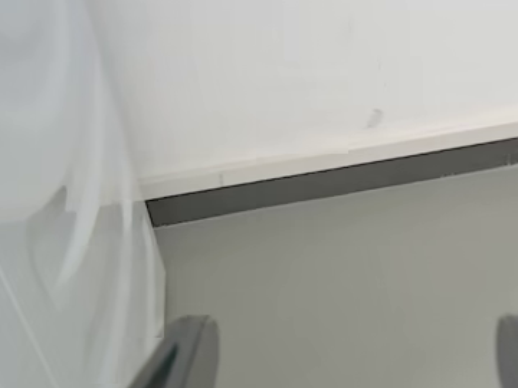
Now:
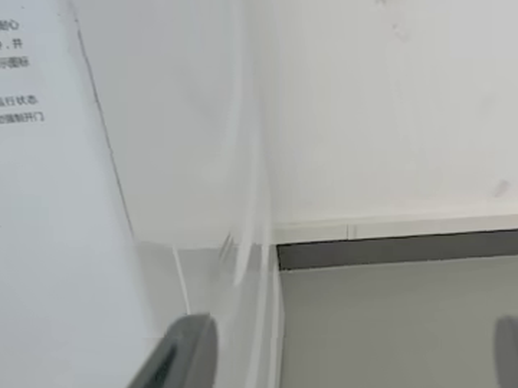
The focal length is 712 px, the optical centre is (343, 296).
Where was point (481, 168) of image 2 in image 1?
[351, 99]
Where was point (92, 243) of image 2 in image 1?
out of view
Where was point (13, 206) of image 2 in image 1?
out of view
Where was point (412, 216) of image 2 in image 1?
[287, 156]
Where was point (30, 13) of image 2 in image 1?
out of view
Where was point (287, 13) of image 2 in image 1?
out of view
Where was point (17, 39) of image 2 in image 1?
out of view
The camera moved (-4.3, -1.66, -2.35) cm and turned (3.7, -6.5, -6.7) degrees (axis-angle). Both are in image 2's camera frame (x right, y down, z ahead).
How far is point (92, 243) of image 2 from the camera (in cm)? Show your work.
In image 1: out of view, so can't triangulate
Depth ≈ 30.0 cm
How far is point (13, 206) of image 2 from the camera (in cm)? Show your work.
In image 1: out of view, so can't triangulate
Depth ≈ 28.9 cm
